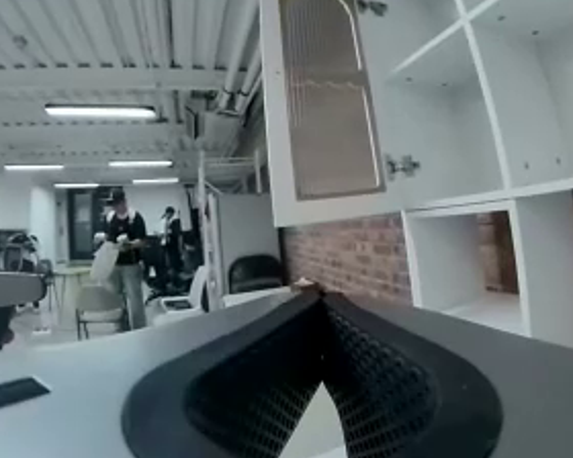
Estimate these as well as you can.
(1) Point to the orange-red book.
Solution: Not in view
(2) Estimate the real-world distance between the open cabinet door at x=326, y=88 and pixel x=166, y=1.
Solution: Around 84.2 in
